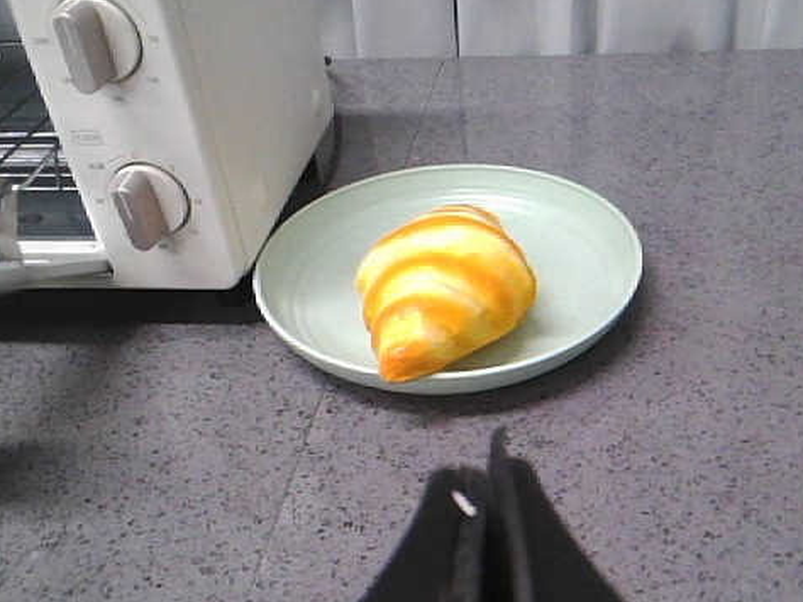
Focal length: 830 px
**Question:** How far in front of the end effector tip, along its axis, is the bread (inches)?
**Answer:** about 9.3 inches

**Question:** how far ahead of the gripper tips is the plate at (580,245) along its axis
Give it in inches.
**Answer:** about 13.3 inches

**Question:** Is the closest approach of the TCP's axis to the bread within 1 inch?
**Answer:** no

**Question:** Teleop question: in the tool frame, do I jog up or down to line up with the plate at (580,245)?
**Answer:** down

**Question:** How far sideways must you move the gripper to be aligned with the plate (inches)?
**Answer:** right: 2.2 inches

